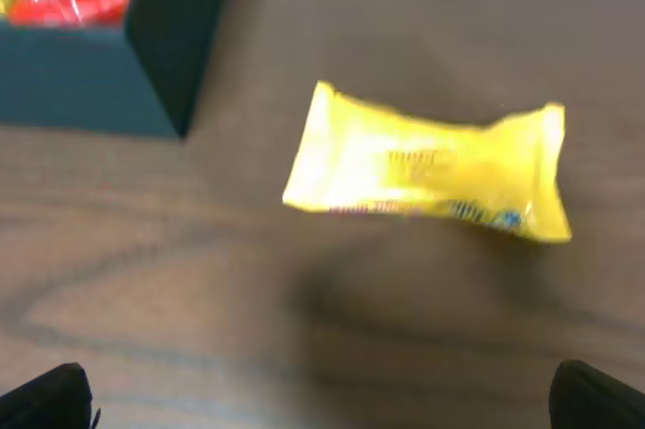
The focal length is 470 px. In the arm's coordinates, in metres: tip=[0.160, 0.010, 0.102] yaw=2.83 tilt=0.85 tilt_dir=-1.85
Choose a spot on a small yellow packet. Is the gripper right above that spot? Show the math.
Small yellow packet: pixel (386, 162)
Going straight down, the gripper lands at: (322, 419)
Gap right in the picture ~ 0.030 m
Gap up in the picture ~ 0.108 m
Picture right, in the arm's axes = (cos(yaw), sin(yaw)) = (cos(2.83), sin(2.83)) = (-0.952, 0.307)
Picture up, in the arm's axes = (-sin(yaw), cos(yaw)) = (-0.307, -0.952)
Move = gap right * picture right + gap up * picture up = 0.030 * (-0.952, 0.307) + 0.108 * (-0.307, -0.952) = (-0.062, -0.094) m
Target = tip + move = (0.160, 0.010) + (-0.062, -0.094) = (0.098, -0.084) m
Length of the move = sqrt((-0.062)**2 + (-0.094)**2) = 0.113 m
Lined up (within 0.02 m)? 0.113 >= 0.02, so no
